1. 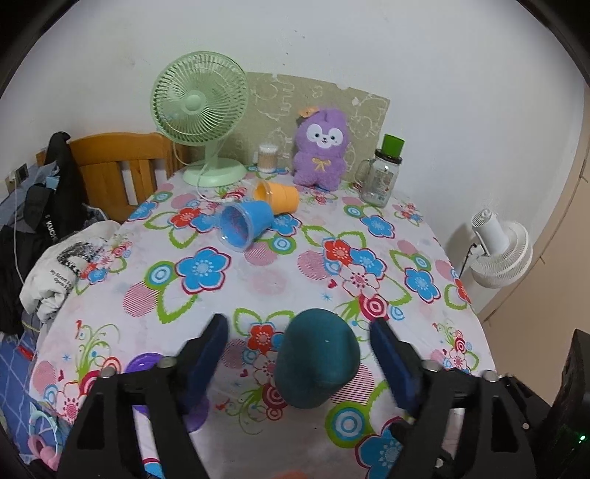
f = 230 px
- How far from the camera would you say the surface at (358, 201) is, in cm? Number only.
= 56.2
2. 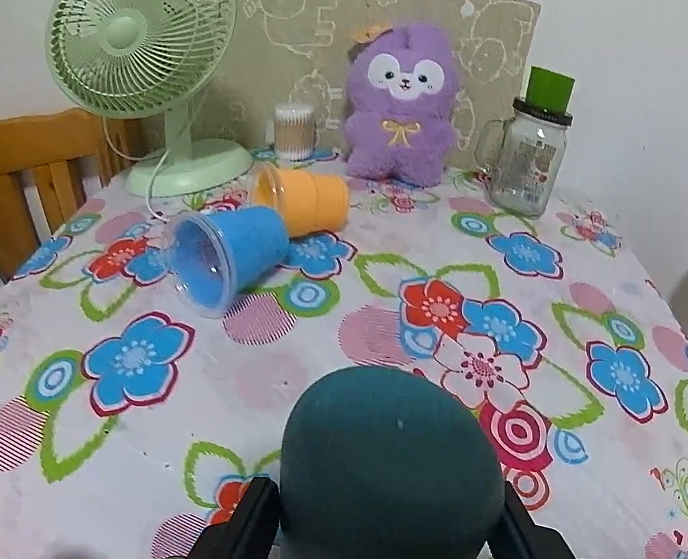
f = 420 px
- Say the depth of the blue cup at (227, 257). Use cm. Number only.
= 27.1
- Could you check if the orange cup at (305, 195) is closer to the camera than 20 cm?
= no
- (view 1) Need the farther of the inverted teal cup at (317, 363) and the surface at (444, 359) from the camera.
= surface at (444, 359)
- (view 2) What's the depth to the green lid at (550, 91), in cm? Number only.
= 40.4
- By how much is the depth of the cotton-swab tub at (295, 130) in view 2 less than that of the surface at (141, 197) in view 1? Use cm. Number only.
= 11.2
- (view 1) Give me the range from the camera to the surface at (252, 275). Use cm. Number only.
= 32.6
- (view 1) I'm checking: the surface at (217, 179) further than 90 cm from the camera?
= no
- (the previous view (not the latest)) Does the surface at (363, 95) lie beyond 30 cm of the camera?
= yes
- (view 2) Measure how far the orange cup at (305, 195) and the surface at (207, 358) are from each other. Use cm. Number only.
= 16.4
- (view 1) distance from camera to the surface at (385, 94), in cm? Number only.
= 47.7
